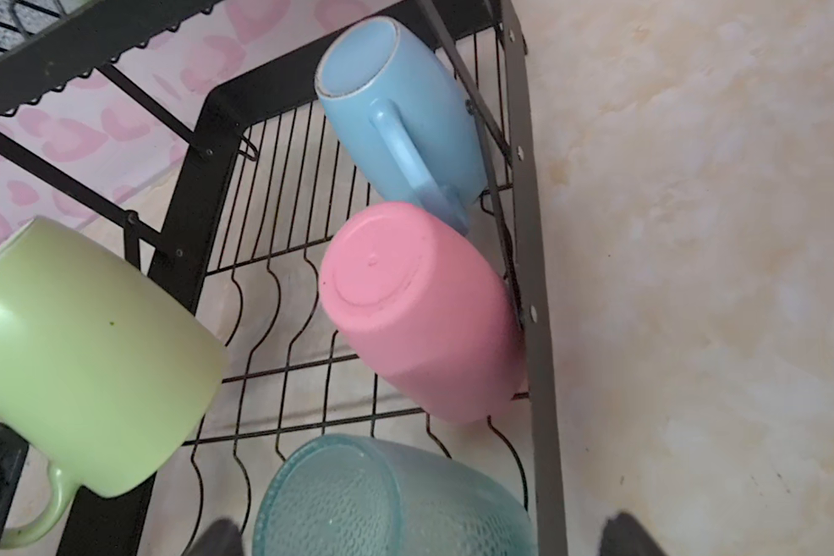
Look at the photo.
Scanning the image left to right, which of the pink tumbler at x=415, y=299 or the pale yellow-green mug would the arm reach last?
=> The pink tumbler.
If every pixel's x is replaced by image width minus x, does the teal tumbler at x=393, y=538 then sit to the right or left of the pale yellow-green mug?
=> Left.
